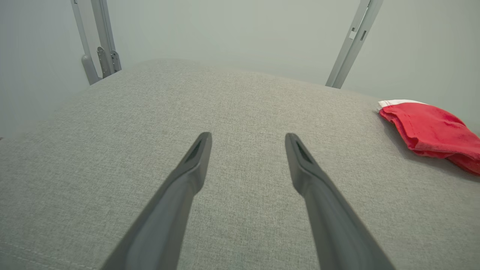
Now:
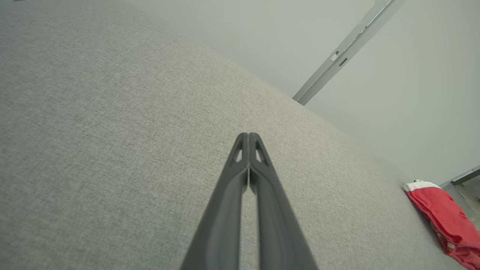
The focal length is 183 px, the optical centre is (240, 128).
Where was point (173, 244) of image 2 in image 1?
[246, 196]
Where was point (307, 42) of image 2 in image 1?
[320, 31]
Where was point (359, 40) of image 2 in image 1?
[372, 9]
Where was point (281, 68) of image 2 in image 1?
[304, 63]
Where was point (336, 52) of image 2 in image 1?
[353, 29]
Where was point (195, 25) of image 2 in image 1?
[218, 56]
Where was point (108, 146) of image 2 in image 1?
[187, 144]
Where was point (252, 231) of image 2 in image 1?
hidden
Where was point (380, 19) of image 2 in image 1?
out of view
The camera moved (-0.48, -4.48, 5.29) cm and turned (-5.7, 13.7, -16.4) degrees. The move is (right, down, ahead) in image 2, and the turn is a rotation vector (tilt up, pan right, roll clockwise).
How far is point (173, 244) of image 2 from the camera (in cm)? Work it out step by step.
Match in image 1: (246, 196)
Lens distortion: small
Without the rotation = (246, 196) rotated by (5.7, -13.7, 16.4) degrees = (186, 171)
Disparity in y = 171 - 244 = -73 px
Pixels from centre = 171 - 128 = 43 px
Depth = (focal length * move down - pixels from centre * move ahead) / disparity = (183 * (-4.48) - 43 * 5.29) / (-73) = (-819.84 - 227.47) / (-73) = -1047.31 / (-73) = 14.3 cm
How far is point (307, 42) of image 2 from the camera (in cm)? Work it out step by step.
Match in image 1: (320, 31)
Lens distortion: small
Without the rotation = (320, 31) rotated by (5.7, -13.7, 16.4) degrees = (300, 37)
Disparity in x = 300 - 307 = -7 px, too small to triangulate
Depth by eye ≈ 65.2 cm
